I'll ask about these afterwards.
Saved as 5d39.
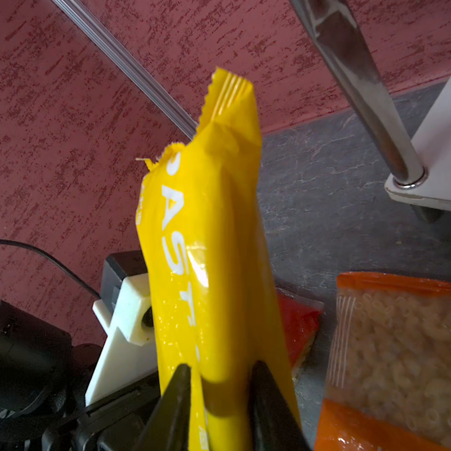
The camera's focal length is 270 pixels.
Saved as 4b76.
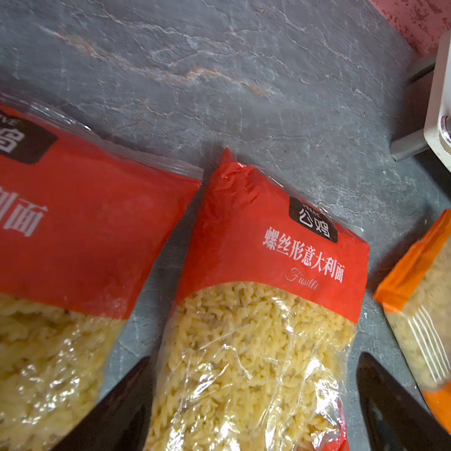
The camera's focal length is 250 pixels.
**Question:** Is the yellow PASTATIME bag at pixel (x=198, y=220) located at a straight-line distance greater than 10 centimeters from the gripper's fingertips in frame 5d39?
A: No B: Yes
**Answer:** A

